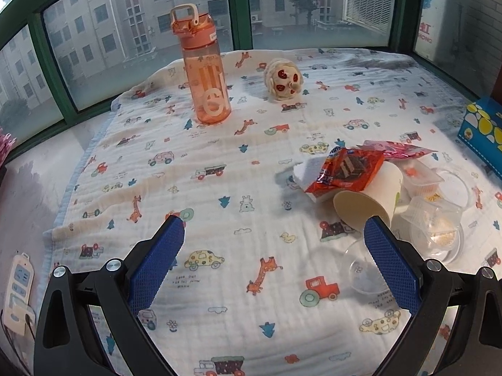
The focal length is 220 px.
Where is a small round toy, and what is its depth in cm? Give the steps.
Pixel: (283, 80)
Edges: (273, 59), (292, 97)
Span in the image = √((292 - 273)² + (97 - 59)²) = 42 px
True span ≈ 9.2 cm
Depth = focal length · true span / span in the image = 220 · 9.2 / 42 = 48.2 cm
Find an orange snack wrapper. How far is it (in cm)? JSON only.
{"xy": [348, 168], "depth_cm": 24.5}
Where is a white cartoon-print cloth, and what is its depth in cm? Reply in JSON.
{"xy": [255, 305], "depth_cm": 20.1}
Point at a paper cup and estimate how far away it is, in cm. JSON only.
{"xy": [354, 207], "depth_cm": 24.6}
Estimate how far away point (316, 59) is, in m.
0.637
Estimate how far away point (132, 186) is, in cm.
32.4
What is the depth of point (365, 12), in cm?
62.8
